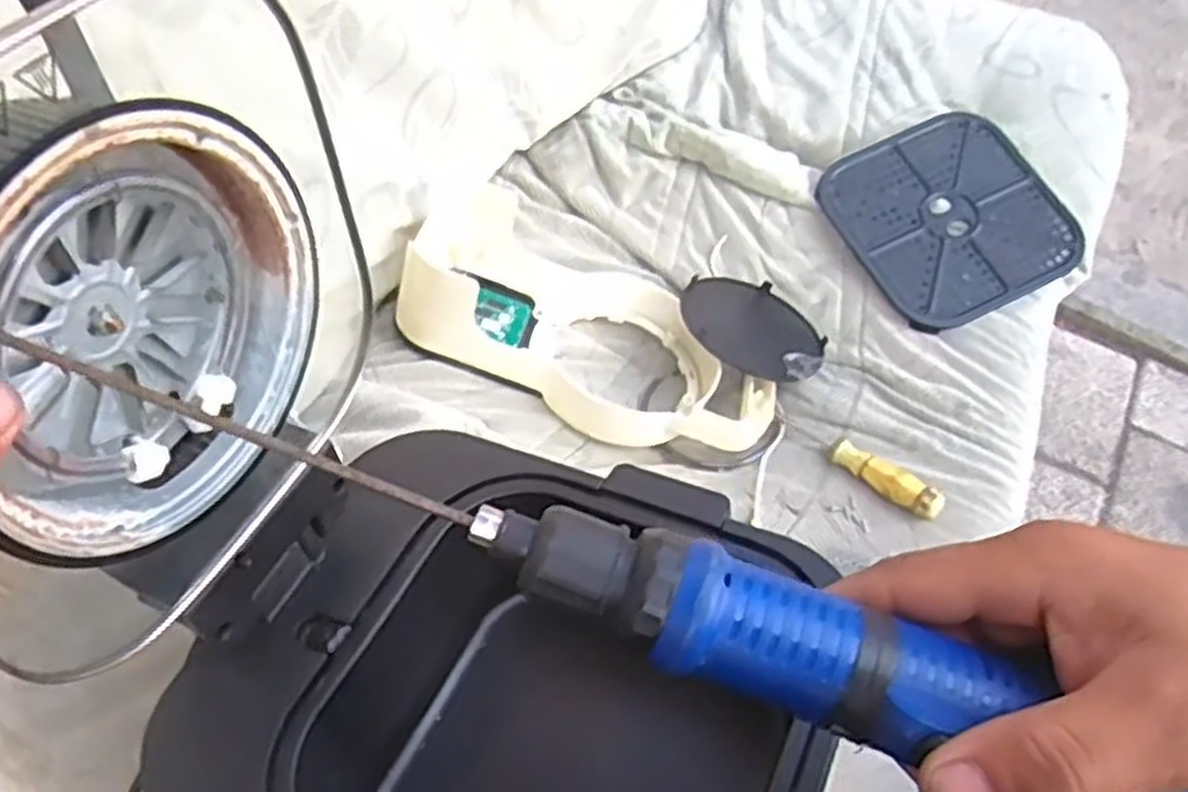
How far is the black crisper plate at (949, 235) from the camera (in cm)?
89.7
